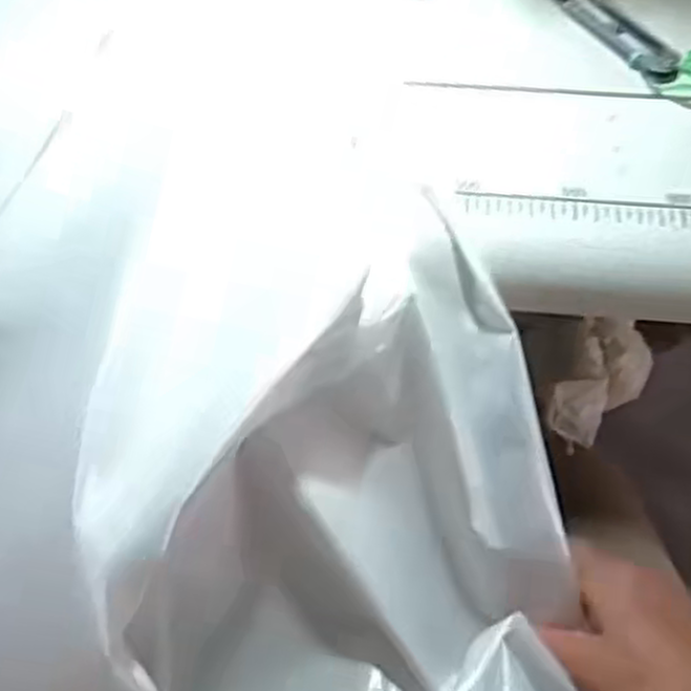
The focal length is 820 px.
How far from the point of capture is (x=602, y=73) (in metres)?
0.420

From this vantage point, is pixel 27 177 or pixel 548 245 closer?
pixel 27 177

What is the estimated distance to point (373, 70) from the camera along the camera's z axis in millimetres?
409

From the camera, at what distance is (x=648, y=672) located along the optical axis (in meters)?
0.356

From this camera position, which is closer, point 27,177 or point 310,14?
point 27,177

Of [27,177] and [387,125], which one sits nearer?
[27,177]

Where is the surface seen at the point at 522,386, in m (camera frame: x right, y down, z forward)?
(0.081, 0.019, 0.381)

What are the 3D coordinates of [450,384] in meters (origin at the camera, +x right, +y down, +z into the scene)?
(0.048, 0.018, 0.381)

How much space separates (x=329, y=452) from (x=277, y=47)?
0.198 metres

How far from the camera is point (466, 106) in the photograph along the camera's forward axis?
0.404 m

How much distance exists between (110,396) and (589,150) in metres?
0.252

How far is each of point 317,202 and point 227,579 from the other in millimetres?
188

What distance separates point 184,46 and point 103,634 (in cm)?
26.3

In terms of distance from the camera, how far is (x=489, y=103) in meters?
0.406

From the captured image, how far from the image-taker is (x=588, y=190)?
0.390 m

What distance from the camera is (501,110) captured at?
1.328 ft

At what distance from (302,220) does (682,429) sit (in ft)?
1.801

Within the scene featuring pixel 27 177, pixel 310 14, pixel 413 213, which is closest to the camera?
pixel 27 177

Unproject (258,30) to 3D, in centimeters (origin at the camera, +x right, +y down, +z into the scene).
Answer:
(-4.3, -15.4, 40.3)

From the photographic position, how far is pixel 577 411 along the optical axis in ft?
1.790

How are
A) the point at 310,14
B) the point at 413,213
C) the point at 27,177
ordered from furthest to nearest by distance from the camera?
the point at 310,14 > the point at 413,213 > the point at 27,177

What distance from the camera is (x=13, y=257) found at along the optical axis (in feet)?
1.109
